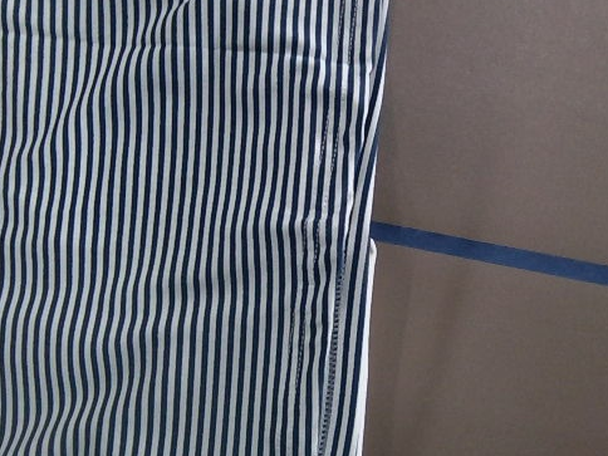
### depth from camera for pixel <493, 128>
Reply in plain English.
That's 298 mm.

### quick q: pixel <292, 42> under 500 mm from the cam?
Yes

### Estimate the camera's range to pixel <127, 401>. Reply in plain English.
295 mm.

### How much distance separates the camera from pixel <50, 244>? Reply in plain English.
305 mm, roughly.

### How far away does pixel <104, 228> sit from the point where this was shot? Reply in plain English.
That's 303 mm.

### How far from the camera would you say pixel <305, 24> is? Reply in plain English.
That's 302 mm.

